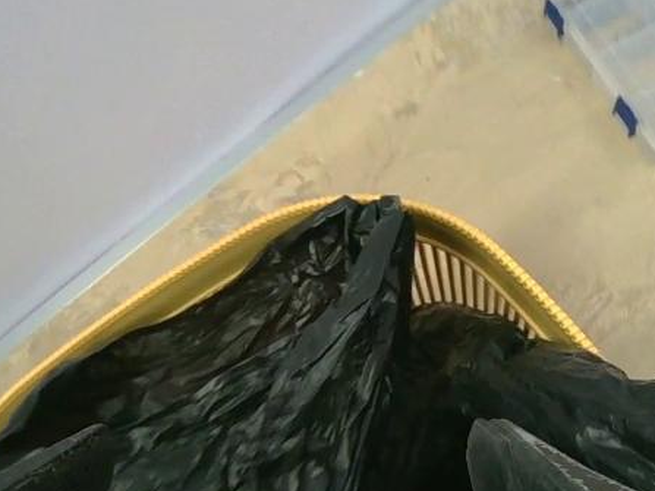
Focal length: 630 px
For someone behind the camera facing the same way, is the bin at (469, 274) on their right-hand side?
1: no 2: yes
2: yes
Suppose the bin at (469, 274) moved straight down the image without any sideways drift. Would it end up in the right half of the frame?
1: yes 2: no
1: yes
